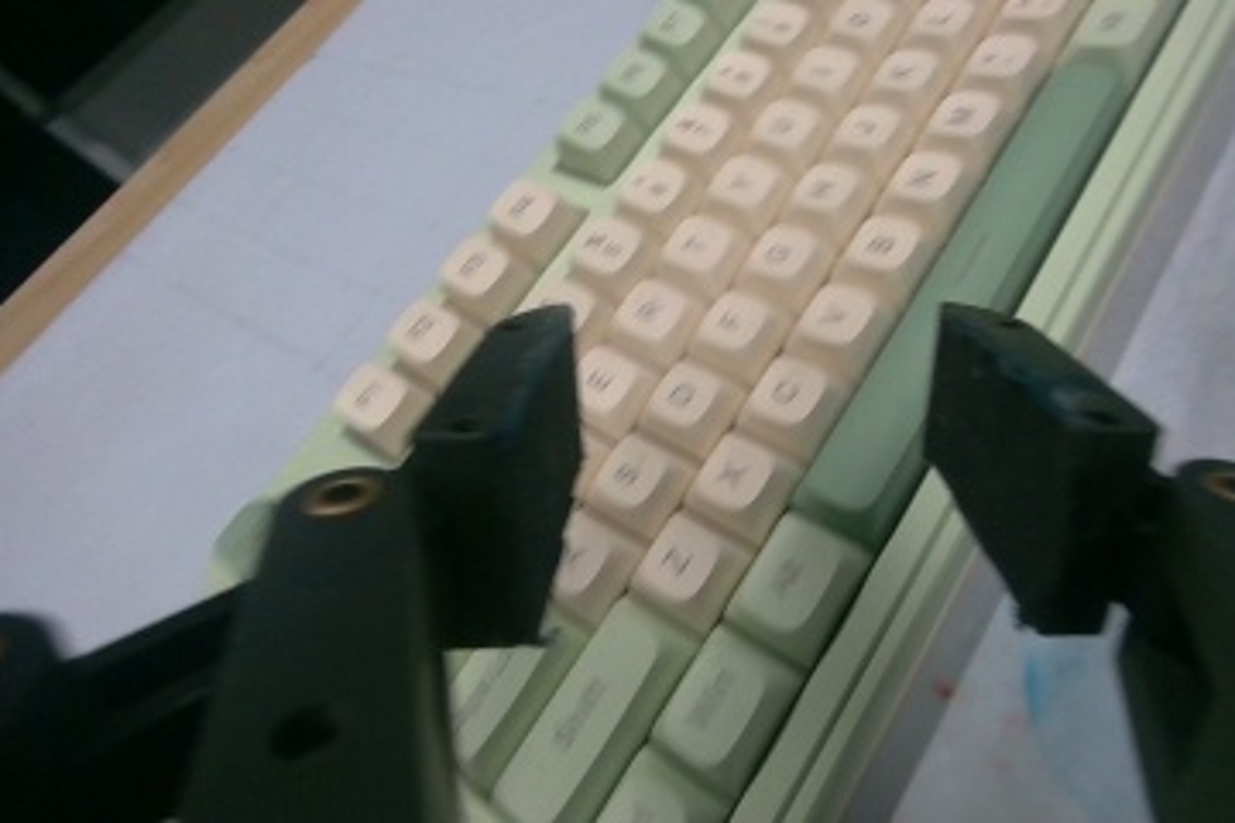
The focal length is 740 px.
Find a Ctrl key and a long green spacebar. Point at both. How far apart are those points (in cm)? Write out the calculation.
Ctrl key: at (591, 728), depth ≈ 12.3 cm
Long green spacebar: at (859, 481), depth ≈ 13.0 cm
Difference across the image ≈ 6.1 cm
Depth difference = 13.0 - 12.3 = 0.7 cm
Total distance = √(difference across the image² + depth difference²) = √(6.1² + 0.7²) = 6.1 cm
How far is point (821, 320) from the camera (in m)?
0.15
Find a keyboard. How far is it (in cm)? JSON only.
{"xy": [825, 166], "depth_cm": 16.6}
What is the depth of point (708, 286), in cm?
16.3
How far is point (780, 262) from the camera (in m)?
0.16
